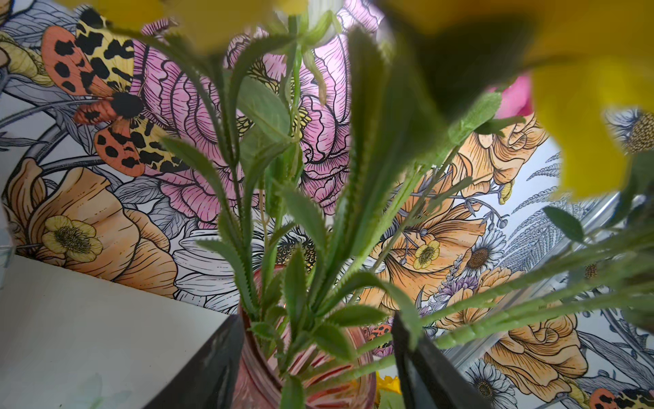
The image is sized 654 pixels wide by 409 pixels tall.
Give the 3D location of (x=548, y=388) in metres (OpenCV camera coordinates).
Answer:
(0.490, 0.380, 0.490)

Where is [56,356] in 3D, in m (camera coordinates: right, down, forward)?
(-0.258, 0.146, 0.225)

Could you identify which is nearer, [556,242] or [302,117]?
[302,117]

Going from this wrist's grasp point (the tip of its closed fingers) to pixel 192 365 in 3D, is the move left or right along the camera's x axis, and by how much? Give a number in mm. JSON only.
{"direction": "left", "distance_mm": 38}

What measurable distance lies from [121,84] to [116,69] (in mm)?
13

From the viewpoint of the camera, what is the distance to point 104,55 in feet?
0.71

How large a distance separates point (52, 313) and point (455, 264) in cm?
61.8

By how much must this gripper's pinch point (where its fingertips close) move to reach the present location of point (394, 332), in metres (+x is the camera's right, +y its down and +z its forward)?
(0.031, 0.003, 0.001)

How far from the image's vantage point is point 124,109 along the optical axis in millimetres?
236

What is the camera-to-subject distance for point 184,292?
1.118 ft

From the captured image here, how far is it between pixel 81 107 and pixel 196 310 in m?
0.28

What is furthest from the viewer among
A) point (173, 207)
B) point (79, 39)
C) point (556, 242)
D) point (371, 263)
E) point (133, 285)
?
point (556, 242)

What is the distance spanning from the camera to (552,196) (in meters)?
0.47

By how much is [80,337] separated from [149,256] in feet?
0.31

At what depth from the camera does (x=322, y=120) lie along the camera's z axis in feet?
0.96

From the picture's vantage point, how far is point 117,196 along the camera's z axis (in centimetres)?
26.7

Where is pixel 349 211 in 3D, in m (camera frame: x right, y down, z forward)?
(0.009, 0.004, 0.071)

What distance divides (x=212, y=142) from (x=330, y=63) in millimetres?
164

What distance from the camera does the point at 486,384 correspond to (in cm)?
57.2

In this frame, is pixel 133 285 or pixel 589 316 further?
pixel 589 316

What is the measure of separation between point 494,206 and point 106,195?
1.986 feet

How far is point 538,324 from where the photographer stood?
54.1 centimetres

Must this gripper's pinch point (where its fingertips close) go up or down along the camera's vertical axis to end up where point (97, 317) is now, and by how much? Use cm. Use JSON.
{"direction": "down", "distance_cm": 8.2}

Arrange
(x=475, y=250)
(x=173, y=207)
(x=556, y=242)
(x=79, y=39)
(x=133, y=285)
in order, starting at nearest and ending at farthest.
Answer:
(x=79, y=39) < (x=173, y=207) < (x=133, y=285) < (x=475, y=250) < (x=556, y=242)

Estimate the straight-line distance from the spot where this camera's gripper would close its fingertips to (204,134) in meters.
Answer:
0.24

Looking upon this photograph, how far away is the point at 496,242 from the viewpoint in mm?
485

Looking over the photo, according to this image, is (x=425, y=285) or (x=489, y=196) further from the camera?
(x=425, y=285)
